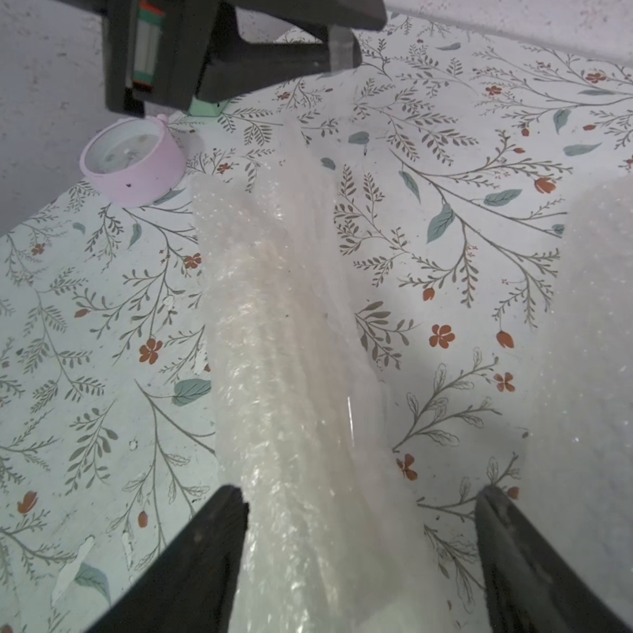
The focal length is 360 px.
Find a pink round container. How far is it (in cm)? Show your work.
Location: (131, 161)
Edge pixels: (95, 186), (173, 137)
Size in the image = √((173 - 95)² + (186 - 137)²) = 92 px
Physical size ≈ 8.1 cm
Depth = focal length · physical size / size in the image = 360 · 8.1 / 92 = 31.7 cm
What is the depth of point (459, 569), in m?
0.18
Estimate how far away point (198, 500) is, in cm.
21.1
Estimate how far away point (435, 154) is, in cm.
32.5
